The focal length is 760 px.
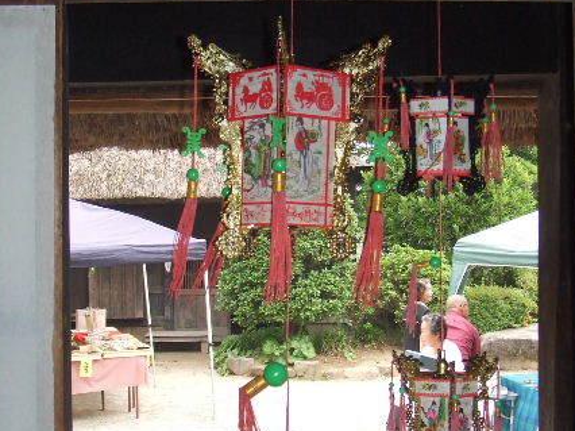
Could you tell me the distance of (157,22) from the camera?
298 cm

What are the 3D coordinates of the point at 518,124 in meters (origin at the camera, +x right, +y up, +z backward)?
(1.18, 0.46, -3.85)

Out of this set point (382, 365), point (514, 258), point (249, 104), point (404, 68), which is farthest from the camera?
point (382, 365)

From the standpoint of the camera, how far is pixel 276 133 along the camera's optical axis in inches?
84.6

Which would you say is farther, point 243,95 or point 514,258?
point 514,258

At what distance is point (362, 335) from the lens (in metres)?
8.97

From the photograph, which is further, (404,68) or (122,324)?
(122,324)

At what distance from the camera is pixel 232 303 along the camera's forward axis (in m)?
8.63

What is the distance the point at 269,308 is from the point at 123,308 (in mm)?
2307

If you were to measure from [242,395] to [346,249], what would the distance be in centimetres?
60

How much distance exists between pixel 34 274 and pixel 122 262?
16.3ft

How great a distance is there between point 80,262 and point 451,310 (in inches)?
143

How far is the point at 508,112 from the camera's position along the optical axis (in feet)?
12.3

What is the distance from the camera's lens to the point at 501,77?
2978mm

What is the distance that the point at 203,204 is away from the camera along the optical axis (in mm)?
9793

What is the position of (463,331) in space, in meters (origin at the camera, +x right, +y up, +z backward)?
(0.97, -0.64, -4.14)

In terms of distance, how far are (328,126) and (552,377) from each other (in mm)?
1465

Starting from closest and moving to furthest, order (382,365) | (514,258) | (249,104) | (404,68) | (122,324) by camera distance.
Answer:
(249,104) → (404,68) → (514,258) → (382,365) → (122,324)

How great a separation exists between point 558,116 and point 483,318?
6.50 meters

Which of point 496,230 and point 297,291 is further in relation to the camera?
point 297,291

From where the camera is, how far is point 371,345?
8.96 m

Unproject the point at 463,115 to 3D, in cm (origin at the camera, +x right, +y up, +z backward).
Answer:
(62, 35, -267)

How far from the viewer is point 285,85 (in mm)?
2131
